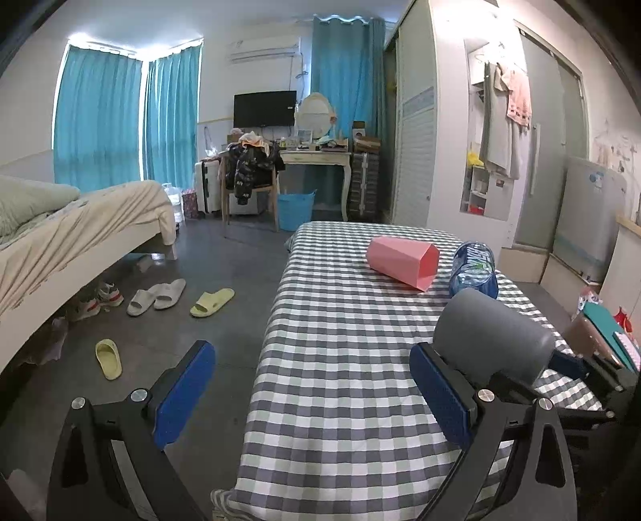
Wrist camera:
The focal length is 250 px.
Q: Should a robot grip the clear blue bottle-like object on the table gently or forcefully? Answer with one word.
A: Gently
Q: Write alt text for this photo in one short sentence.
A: Robot grippers reach over a cloth-covered table holding a few objects in a lived-in bedroom.
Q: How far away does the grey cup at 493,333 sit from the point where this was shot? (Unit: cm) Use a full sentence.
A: The grey cup at 493,333 has a depth from the camera of 14.7 cm.
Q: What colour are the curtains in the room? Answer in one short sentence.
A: The curtains are turquoise blue.
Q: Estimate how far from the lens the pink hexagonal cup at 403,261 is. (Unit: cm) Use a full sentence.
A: The z-distance from the camera to the pink hexagonal cup at 403,261 is 30.9 cm.
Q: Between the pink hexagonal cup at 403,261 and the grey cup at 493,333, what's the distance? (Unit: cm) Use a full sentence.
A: The vector from the pink hexagonal cup at 403,261 to the grey cup at 493,333 has a length of 17.4 cm.
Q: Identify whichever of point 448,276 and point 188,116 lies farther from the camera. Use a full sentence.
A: Between point 188,116 and point 448,276, the one that lies farther from the camera is point 188,116.
